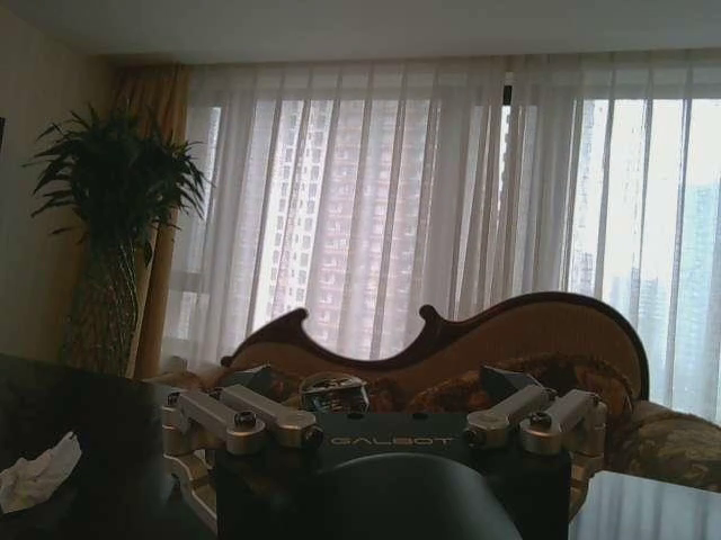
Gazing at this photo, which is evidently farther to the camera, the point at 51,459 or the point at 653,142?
the point at 653,142

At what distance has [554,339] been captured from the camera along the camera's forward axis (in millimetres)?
1582

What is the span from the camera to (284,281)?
259.0 centimetres

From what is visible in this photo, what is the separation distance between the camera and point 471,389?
57.79 inches

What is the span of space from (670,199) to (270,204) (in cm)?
212.3

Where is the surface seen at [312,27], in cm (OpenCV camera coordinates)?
(-21.1, -121.2, 215.0)

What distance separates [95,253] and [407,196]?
62.88 inches

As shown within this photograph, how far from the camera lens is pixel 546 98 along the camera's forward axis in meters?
2.351

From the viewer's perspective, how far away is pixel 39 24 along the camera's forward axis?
92.16 inches

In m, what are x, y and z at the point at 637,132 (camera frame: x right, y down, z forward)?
(1.430, -0.721, 2.219)

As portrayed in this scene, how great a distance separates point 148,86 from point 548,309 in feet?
8.834

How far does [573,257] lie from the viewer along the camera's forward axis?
224.0cm

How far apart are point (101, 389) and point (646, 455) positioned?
4.126ft

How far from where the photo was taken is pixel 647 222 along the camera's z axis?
2.163 m

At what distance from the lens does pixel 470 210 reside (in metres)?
2.379

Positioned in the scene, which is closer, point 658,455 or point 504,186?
point 658,455

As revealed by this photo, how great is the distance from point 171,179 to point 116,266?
0.494 m

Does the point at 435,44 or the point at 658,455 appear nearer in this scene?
the point at 658,455

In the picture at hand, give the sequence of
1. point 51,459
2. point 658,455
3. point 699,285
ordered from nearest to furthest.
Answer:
point 51,459, point 658,455, point 699,285

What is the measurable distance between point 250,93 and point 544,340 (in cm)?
226.6

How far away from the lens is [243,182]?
2721 mm

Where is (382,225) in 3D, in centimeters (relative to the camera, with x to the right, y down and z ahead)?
(15.1, -27.0, 248.2)

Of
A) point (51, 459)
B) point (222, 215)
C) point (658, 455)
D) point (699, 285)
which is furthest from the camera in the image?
point (222, 215)
